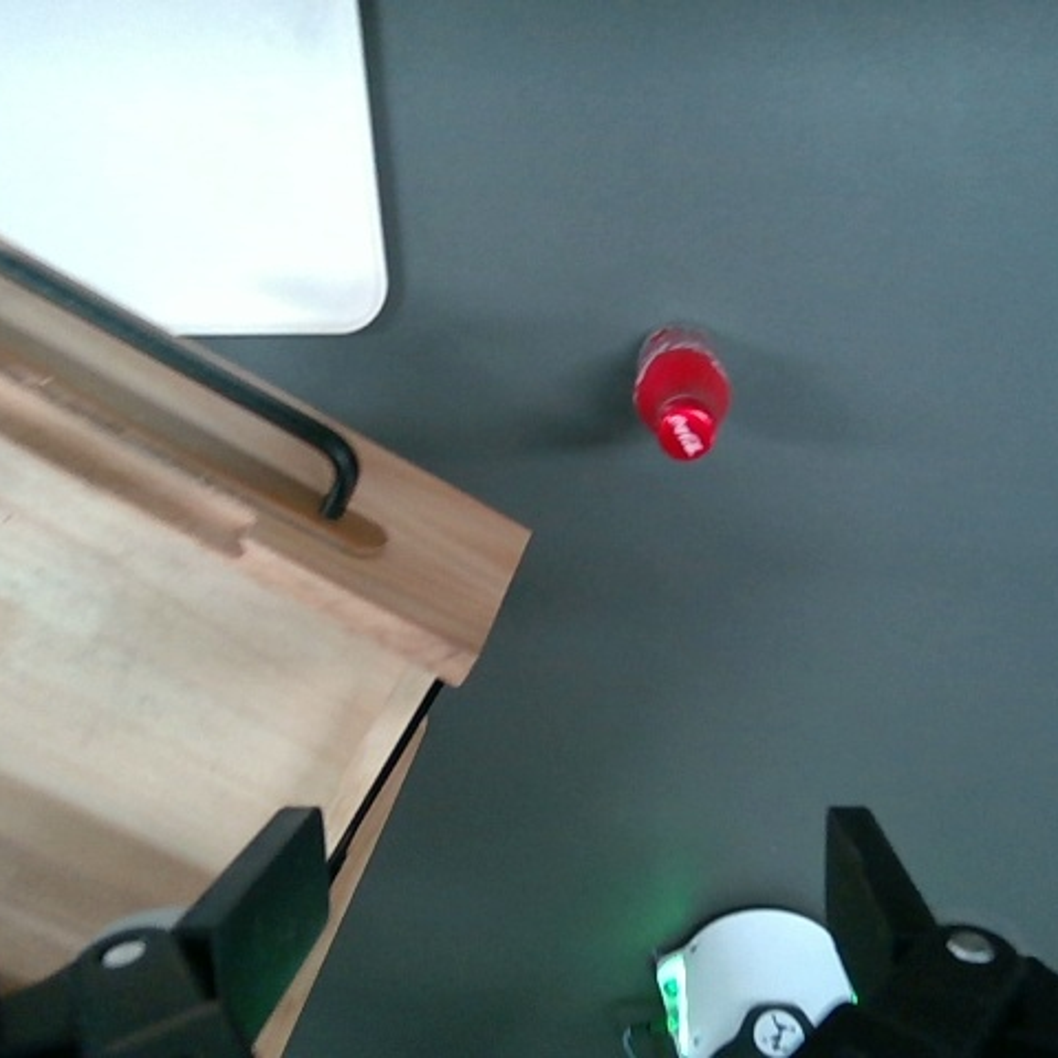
range to the red cap @ (686, 430): 40.3 cm.
the red cap @ (686, 430) breadth: 2.7 cm.
